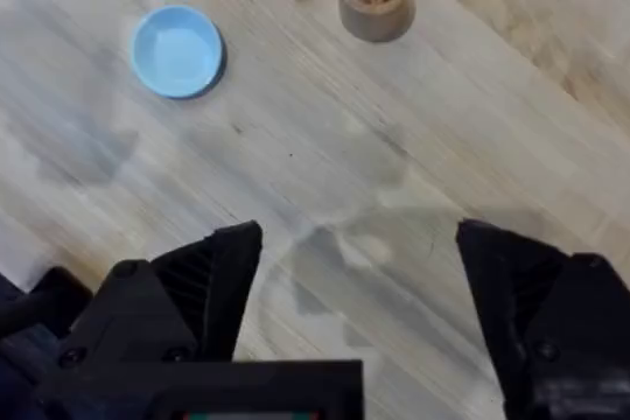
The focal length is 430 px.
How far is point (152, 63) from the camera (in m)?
0.374
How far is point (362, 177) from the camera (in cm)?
37.9
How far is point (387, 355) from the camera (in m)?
0.384
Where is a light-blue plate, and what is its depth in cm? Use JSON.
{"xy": [176, 42], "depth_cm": 37.5}
